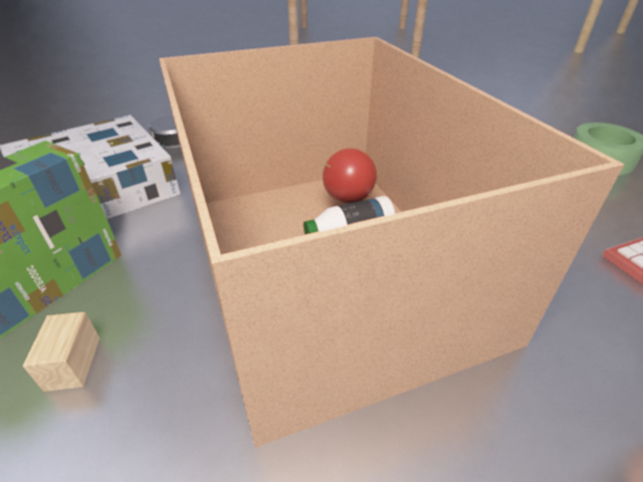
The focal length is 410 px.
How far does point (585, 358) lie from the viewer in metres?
0.426

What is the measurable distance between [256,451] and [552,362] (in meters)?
0.310

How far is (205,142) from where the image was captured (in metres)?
0.583

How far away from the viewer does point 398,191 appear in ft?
2.031

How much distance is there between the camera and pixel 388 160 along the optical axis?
62.6 cm

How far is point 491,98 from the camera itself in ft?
1.309

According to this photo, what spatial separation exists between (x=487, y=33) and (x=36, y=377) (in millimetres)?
1684

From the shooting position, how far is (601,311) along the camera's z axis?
1.559ft

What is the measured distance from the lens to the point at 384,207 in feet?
1.815

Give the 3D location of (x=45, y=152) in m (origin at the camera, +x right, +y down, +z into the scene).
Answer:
(-0.308, -0.099, 0.453)

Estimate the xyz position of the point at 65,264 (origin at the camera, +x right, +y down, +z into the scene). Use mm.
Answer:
(-304, 28, 483)

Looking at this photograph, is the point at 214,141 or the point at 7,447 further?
the point at 214,141

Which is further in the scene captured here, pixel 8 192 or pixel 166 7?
pixel 166 7

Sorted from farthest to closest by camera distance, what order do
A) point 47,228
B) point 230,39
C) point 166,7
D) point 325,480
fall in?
point 166,7 > point 230,39 > point 47,228 > point 325,480

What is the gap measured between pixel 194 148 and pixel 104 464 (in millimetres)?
401

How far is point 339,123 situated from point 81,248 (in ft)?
1.322

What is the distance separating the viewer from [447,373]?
40.7cm
